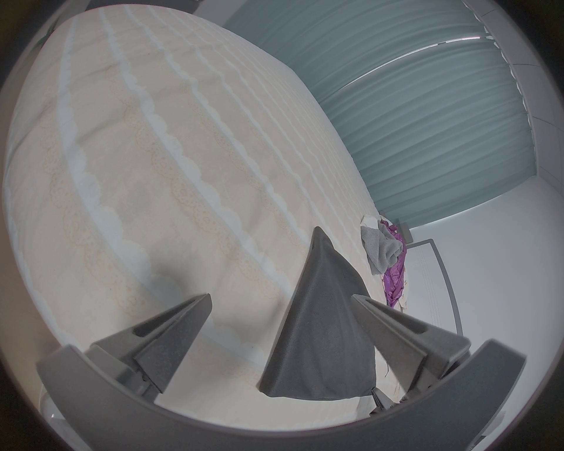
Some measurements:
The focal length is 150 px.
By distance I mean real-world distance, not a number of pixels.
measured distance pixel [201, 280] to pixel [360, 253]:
412 mm
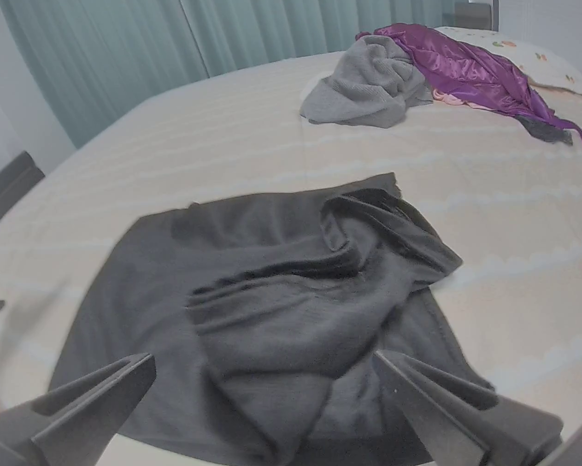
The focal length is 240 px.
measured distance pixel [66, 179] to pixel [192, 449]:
769 mm
